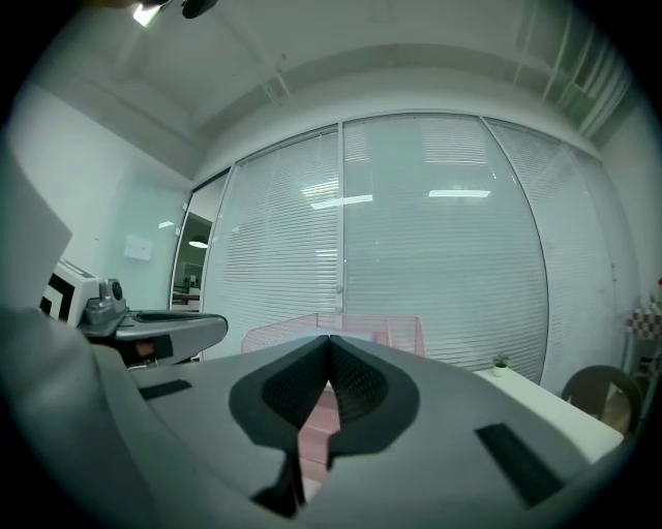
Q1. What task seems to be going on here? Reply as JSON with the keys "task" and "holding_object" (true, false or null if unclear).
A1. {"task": "unclear; a gripper is pointed toward a pink mesh item", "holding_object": null}

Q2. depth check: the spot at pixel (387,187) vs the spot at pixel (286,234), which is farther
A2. the spot at pixel (286,234)

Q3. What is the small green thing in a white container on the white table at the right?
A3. a small potted plant

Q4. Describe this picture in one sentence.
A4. A fisheye view from a gripper with black textured jaws shows a pink mesh item ahead, another grey device at the left, and a room with glass panels and white blinds.

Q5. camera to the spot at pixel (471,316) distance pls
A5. roughly 502 millimetres

